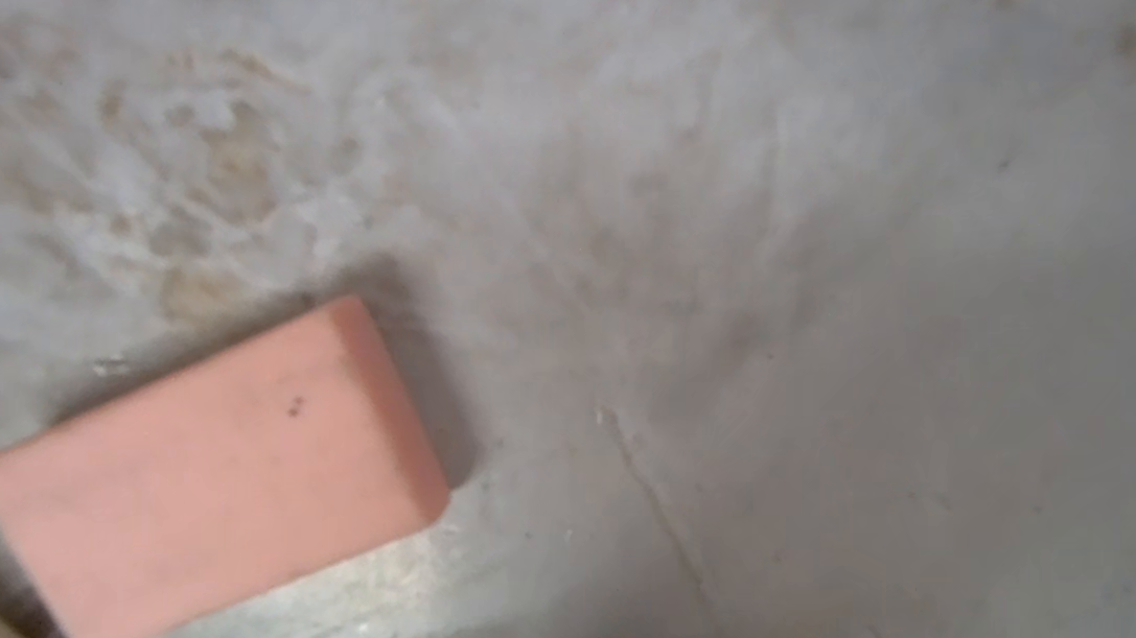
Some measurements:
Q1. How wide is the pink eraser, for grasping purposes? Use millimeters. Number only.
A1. 24

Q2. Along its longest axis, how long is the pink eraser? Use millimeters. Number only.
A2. 47

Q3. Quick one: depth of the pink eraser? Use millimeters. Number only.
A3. 76

